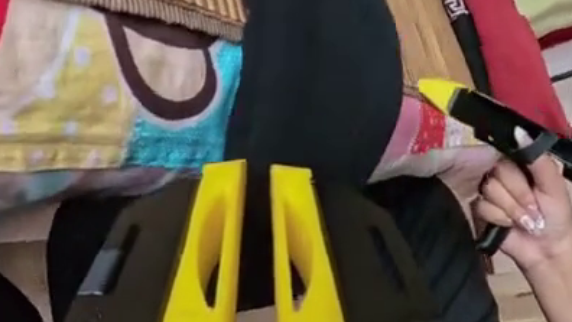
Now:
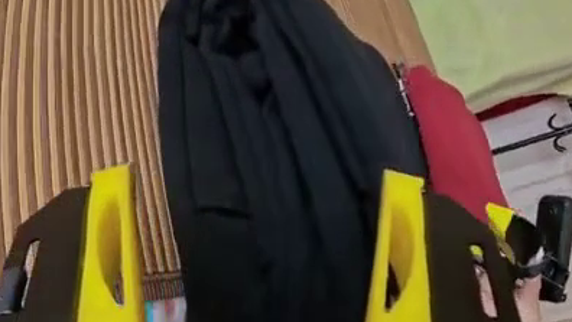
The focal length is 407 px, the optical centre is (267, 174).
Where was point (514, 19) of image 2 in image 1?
out of view
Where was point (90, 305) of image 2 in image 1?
moved
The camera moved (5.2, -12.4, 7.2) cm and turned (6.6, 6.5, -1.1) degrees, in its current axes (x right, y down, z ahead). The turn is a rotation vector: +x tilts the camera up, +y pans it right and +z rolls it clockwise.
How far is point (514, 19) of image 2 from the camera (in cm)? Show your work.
In image 1: out of view, so can't triangulate
Depth by eye ≈ 158.6 cm
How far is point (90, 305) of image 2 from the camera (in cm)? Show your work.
In image 1: it moved, so can't triangulate
Depth by eye ≈ 7.6 cm
